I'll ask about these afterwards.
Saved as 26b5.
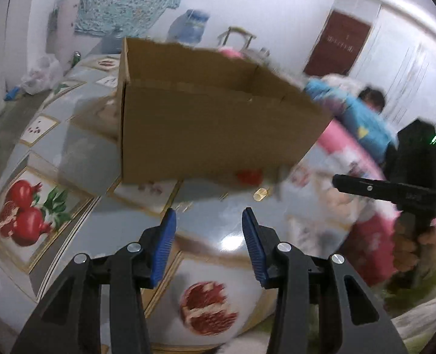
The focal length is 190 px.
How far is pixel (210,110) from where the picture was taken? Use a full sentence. Pixel (210,110) appears at a camera distance of 14.6 centimetres.
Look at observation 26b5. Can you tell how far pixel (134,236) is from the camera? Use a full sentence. Pixel (134,236) sits 14.9 centimetres from the camera.
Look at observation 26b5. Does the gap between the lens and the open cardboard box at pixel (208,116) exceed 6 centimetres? Yes
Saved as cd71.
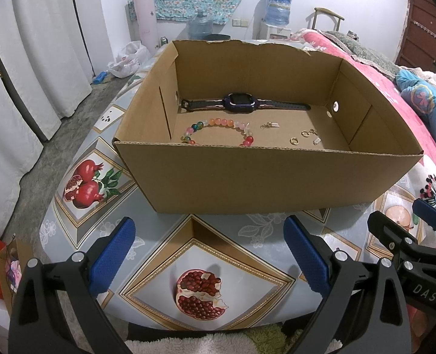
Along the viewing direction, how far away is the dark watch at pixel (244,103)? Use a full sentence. The dark watch at pixel (244,103) lies at roughly 27.8 centimetres from the camera.
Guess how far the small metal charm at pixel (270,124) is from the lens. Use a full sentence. The small metal charm at pixel (270,124) sits 27.0 centimetres from the camera.
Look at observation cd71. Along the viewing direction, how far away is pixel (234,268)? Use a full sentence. Along the camera's viewing axis, pixel (234,268) is 16.6 centimetres out.
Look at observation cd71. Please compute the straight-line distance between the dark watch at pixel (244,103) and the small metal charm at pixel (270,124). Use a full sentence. The distance separating the dark watch at pixel (244,103) and the small metal charm at pixel (270,124) is roughly 5.5 centimetres.
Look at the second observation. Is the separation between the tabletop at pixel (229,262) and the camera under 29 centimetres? Yes
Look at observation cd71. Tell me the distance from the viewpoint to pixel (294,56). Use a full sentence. Pixel (294,56) has a depth from the camera of 23.3 centimetres.
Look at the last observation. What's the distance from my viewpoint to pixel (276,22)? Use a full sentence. The camera is separated from pixel (276,22) by 129.9 centimetres.
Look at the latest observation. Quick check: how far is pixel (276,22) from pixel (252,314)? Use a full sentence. A straight line from pixel (276,22) to pixel (252,314) would be 210.1 centimetres long.
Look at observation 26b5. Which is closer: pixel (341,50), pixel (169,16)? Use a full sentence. Of the two, pixel (341,50) and pixel (169,16), the one nearest the camera is pixel (169,16).
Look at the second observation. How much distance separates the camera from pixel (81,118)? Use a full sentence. From where the picture was taken, pixel (81,118) is about 101.8 centimetres away.
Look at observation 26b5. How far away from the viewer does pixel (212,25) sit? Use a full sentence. Seen from the camera, pixel (212,25) lies at a depth of 160.8 centimetres.
